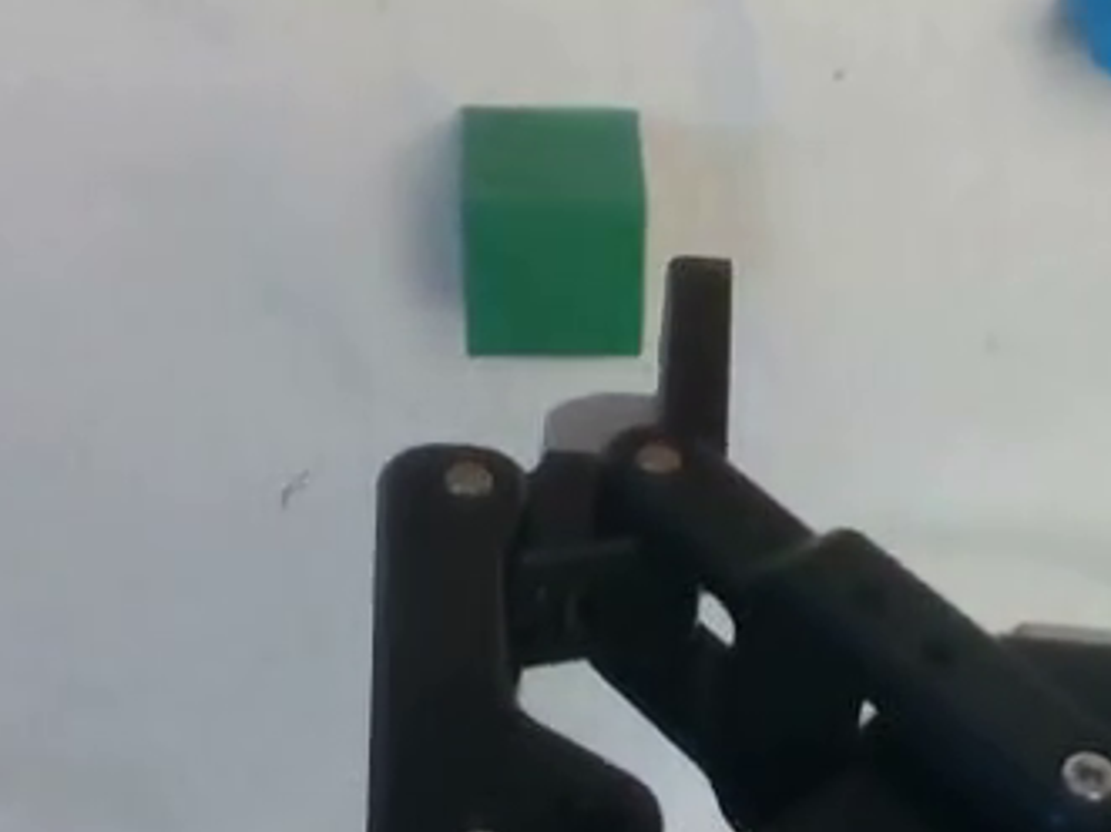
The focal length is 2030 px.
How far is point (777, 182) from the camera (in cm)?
59.5
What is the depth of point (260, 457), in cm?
63.8
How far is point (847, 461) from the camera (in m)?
0.666
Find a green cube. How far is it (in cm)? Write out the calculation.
Location: (555, 186)
Edge pixels: (553, 109), (553, 353)
Size in the image = 353 - 109 = 244 px
Actual size ≈ 6.8 cm
Depth = focal length × actual size / size in the image = 2030 × 6.8 / 244 = 56.6 cm
